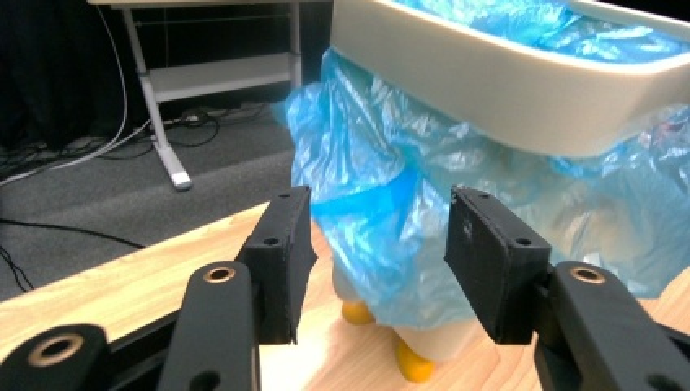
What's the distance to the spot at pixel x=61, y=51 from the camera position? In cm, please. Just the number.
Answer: 148.3
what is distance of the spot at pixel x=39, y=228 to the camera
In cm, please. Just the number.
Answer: 126.1
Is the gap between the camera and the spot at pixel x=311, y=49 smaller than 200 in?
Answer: Yep
